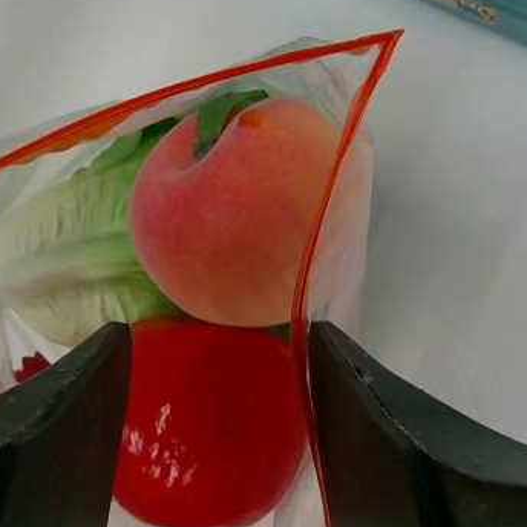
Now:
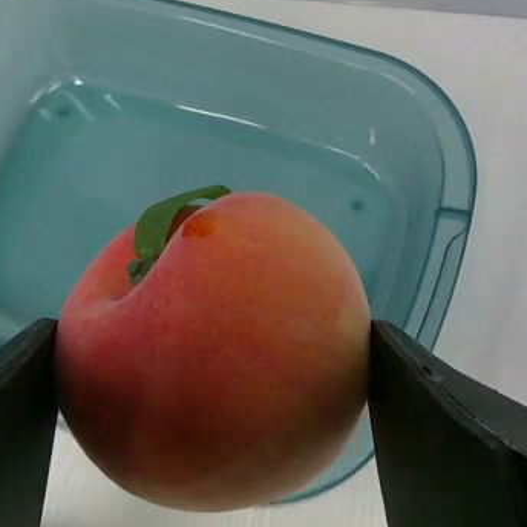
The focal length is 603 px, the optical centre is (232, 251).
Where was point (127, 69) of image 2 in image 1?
out of view
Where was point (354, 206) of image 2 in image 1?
out of view
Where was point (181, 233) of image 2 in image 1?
moved
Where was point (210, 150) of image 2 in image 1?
out of view
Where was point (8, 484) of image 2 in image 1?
on the gripper
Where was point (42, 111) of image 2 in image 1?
out of view
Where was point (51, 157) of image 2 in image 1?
out of view
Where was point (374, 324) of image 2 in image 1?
on the gripper
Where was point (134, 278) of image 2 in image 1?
moved
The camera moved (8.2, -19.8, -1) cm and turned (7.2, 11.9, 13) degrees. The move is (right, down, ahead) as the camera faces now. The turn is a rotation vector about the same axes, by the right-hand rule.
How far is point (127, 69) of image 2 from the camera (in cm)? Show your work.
In image 1: out of view, so can't triangulate
Depth by eye: about 43.2 cm
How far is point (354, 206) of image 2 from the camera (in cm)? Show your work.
In image 1: out of view, so can't triangulate
Depth by eye: about 39.2 cm
